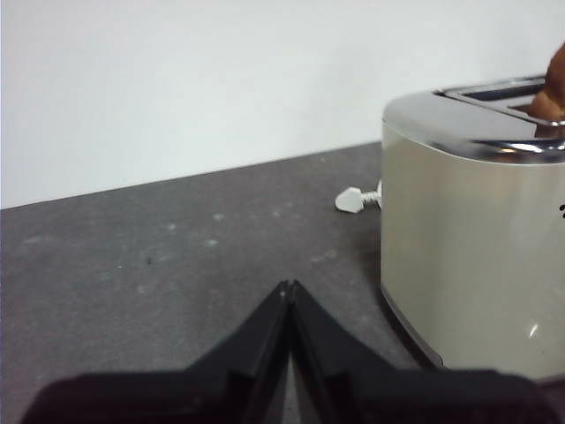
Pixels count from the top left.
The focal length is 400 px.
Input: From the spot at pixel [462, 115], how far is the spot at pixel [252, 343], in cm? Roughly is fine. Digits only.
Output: 20
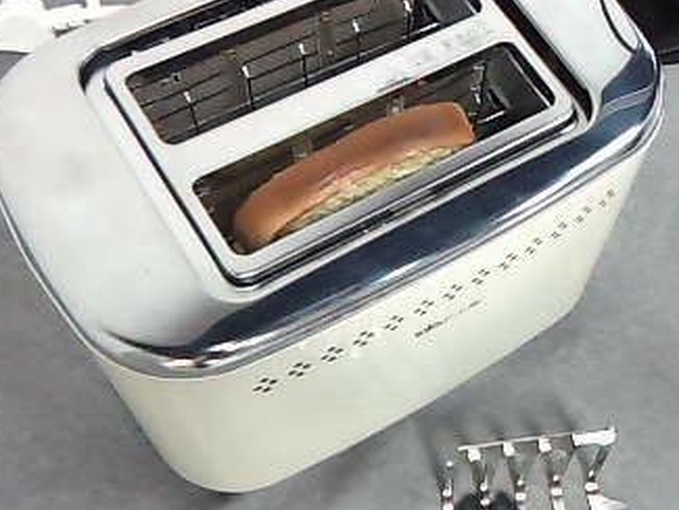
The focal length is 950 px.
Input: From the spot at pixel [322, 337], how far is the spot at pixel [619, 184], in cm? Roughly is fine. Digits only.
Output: 14
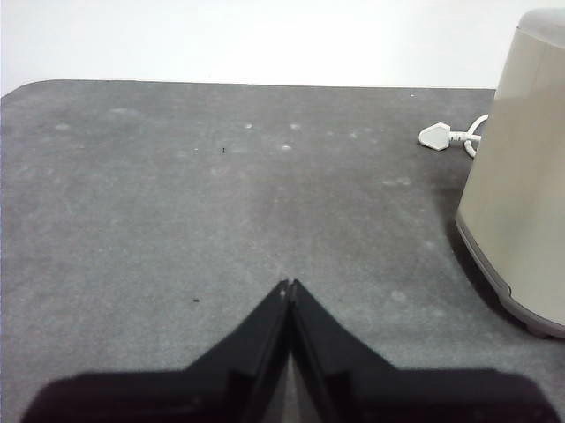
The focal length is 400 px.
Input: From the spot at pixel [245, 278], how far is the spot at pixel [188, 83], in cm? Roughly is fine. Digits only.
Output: 50
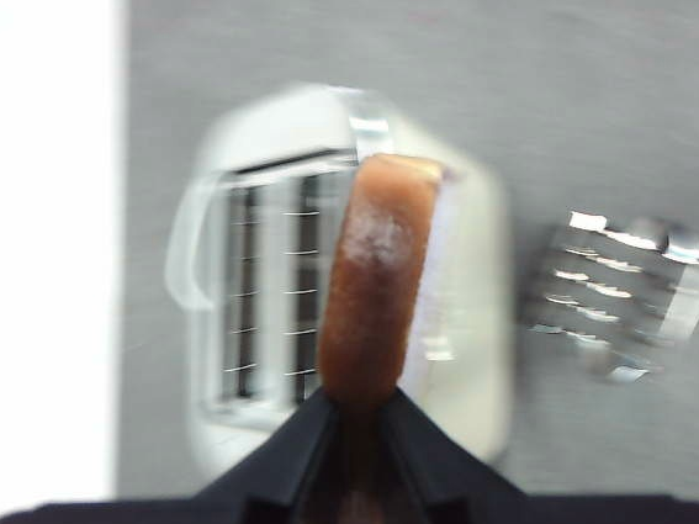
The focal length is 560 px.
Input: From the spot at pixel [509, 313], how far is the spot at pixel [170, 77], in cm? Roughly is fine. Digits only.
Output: 59
